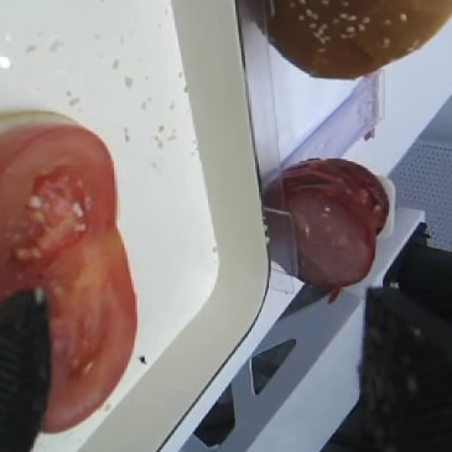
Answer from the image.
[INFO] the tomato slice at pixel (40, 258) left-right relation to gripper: left
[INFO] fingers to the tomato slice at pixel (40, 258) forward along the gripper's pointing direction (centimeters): 4.7
